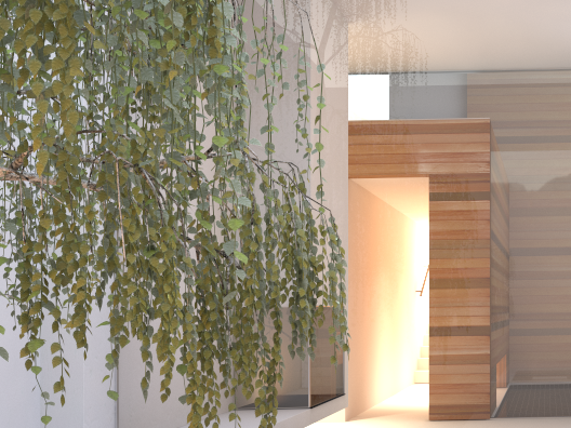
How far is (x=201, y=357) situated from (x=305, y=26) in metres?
2.54

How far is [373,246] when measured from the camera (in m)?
4.29

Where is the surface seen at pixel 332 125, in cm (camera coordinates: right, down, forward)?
(21, -41, 441)

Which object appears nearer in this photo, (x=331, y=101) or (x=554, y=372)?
(x=554, y=372)

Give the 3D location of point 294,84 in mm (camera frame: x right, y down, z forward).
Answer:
(43, -596, 4476)

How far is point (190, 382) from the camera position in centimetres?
221

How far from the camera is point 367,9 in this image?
4.42m

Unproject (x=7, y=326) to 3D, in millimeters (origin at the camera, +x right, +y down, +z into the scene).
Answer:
(-1081, 475, 4132)

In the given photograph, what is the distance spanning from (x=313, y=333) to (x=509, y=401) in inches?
78.8

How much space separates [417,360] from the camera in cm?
418

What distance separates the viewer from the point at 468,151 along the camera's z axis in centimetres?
422

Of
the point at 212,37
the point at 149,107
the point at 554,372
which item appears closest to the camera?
the point at 212,37

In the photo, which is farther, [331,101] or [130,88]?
[331,101]

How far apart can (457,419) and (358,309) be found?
27.4 inches

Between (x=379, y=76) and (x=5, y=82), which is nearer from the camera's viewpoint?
(x=5, y=82)

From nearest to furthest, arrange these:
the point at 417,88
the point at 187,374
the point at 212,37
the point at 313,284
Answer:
the point at 212,37 < the point at 187,374 < the point at 313,284 < the point at 417,88

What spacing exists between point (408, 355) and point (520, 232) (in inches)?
30.1

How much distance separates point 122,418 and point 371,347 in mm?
1197

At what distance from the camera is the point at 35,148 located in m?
1.60

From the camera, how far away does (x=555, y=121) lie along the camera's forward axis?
4.12m

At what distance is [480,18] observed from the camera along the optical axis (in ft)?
14.0

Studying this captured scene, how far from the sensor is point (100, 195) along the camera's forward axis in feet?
6.57

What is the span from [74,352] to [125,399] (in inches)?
15.1
